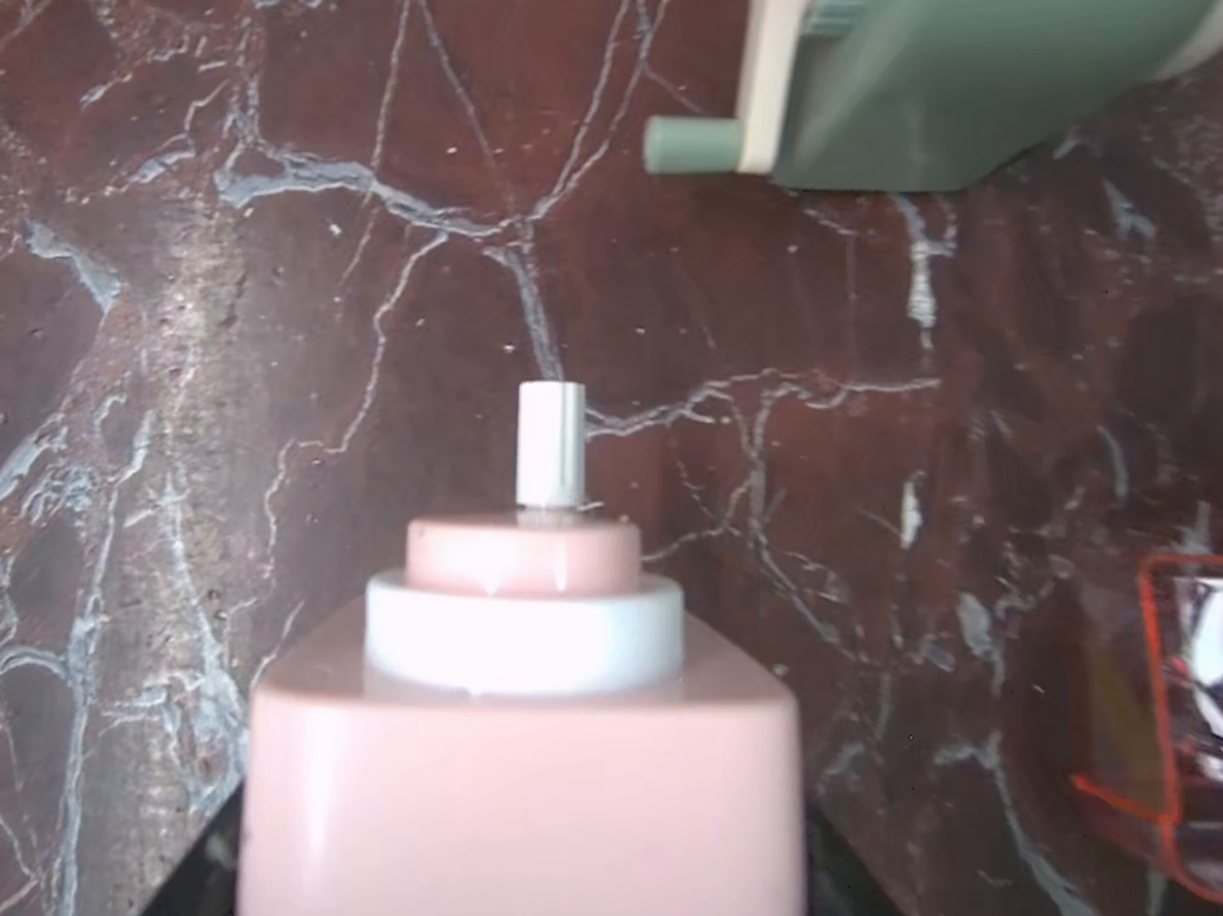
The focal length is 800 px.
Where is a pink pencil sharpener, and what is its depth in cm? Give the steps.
Pixel: (519, 829)
Opposite edges: (249, 729), (799, 729)
Size in pixels = 799 - 249 = 550 px
Physical size: about 4.9 cm
Depth = focal length * physical size / size in pixels = 800 * 4.9 / 550 = 7.1 cm
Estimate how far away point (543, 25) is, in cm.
21.5
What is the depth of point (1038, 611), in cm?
19.1
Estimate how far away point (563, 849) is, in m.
0.066
